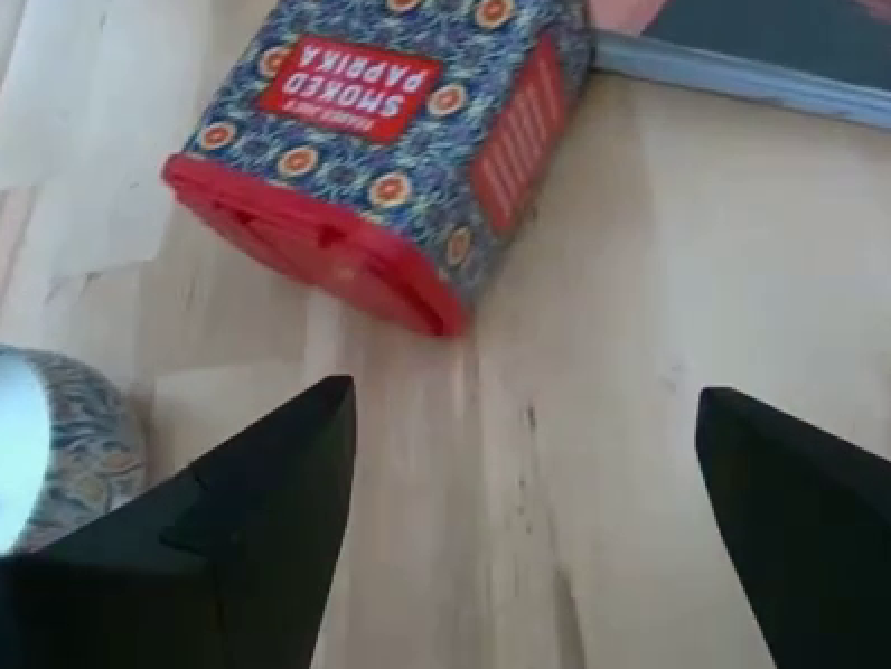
Test item: indicate whether the red-lidded tin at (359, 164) is located left or right of the gripper. Reply in plain English. -> To reach the red-lidded tin, the hand has to go left.
Homework: in the wrist camera image, how far above or below the gripper axis is the red-lidded tin? Reply in plain English. -> The up/down move of the end effector in its own frame that lines it up with the red-lidded tin is 0.029 m up.
